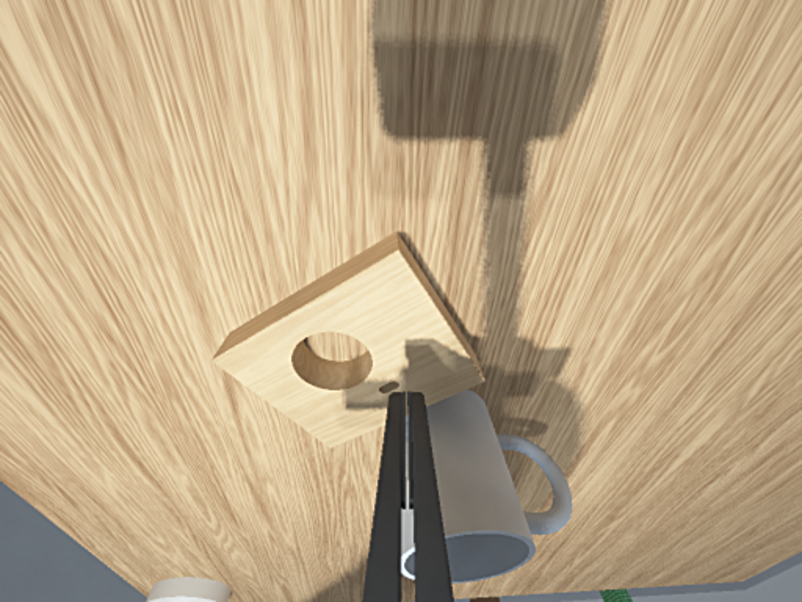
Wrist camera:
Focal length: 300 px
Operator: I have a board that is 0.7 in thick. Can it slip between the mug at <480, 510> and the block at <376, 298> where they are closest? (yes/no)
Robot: no
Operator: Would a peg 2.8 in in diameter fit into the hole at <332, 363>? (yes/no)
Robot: no
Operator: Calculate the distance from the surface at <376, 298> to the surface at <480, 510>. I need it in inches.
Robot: 4.3 in
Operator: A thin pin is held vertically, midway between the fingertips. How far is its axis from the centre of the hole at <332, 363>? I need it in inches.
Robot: 1.5 in
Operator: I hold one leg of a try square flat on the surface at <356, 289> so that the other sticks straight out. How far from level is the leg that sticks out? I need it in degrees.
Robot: 90°
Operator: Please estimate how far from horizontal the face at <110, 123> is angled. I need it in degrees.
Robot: 0°
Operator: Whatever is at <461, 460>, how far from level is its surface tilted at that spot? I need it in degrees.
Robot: 90°
